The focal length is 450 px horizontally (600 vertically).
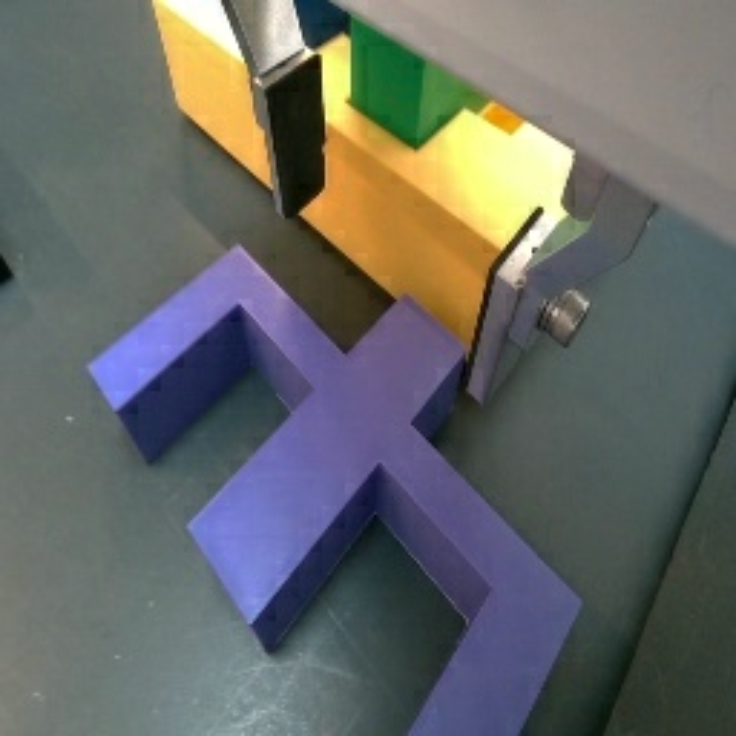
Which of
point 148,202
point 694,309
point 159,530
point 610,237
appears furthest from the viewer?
point 148,202

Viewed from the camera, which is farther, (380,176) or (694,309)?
(694,309)

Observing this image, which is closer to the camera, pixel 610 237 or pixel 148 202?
pixel 610 237

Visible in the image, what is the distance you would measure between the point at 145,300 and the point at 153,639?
0.388 feet

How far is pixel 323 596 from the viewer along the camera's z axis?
154 millimetres

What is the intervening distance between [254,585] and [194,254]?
0.14 metres

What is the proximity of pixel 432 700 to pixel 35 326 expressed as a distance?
20.7 cm

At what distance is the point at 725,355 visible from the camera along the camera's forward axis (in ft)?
0.67

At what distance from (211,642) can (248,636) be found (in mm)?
12

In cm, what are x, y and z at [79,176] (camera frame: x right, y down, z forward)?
(-16.1, -8.2, 25.4)

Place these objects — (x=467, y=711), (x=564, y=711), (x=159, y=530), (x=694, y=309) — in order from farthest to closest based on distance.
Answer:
(x=694, y=309) → (x=159, y=530) → (x=564, y=711) → (x=467, y=711)

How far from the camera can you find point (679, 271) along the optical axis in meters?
0.23

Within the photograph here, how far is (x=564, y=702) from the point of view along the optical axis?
14.0 cm

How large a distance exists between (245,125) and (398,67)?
0.326ft

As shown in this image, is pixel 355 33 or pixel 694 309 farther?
pixel 694 309

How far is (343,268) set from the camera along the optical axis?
0.22 meters

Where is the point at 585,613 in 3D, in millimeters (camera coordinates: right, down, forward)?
(77, 63, 152)

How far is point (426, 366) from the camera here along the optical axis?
0.527 feet

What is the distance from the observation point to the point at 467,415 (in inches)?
7.36

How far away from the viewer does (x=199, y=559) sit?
0.16 m

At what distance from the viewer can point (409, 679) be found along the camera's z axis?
0.468ft

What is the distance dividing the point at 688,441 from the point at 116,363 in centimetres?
22.5

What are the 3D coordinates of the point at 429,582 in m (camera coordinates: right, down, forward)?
(0.024, 0.056, 0.156)
